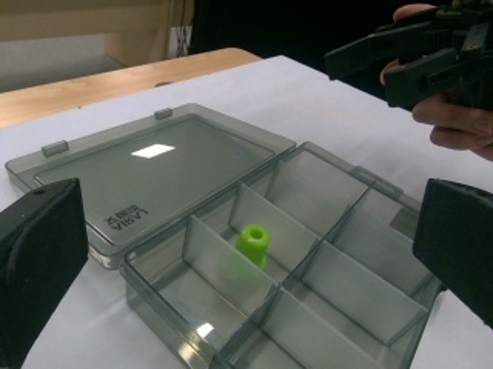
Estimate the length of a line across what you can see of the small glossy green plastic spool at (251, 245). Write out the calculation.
Physical size ≈ 1.7 cm
Edge pixels: (238, 244), (267, 248)
Apparent size = √((267 - 238)² + (248 - 244)²) = 29 px
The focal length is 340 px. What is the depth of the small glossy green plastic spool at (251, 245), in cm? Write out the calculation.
Distance = focal length · physical size / apparent size = 340 · 1.7 / 29 = 19.9 cm
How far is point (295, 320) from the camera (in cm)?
17.0
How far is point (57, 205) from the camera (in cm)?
7.6
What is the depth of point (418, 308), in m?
0.175
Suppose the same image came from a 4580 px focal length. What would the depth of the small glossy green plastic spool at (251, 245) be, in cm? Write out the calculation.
Distance = focal length · physical size / apparent size = 4580 · 1.7 / 29 = 268.5 cm
